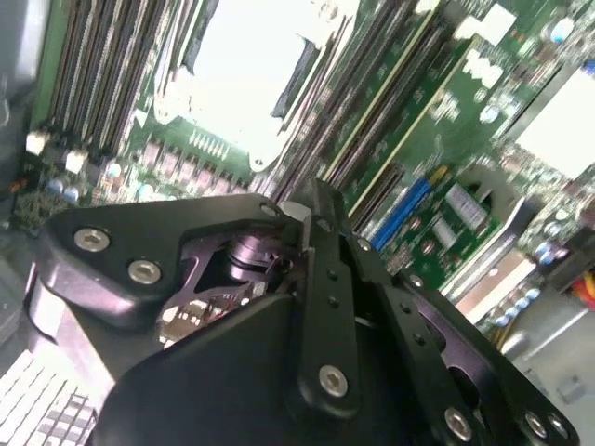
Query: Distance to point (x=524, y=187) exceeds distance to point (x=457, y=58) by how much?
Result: 0.059m behind.
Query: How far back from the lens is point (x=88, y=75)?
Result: That's 0.182m.
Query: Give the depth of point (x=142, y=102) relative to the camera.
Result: Close to 0.191m.
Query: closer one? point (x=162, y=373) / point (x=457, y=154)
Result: That would be point (x=162, y=373).
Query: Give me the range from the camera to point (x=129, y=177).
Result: Somewhere near 0.212m.
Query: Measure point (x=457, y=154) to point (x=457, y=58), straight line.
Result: Somewhere around 0.063m.
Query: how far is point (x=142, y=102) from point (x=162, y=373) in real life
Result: It's about 0.169m.
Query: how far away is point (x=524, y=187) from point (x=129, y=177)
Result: I get 0.228m.
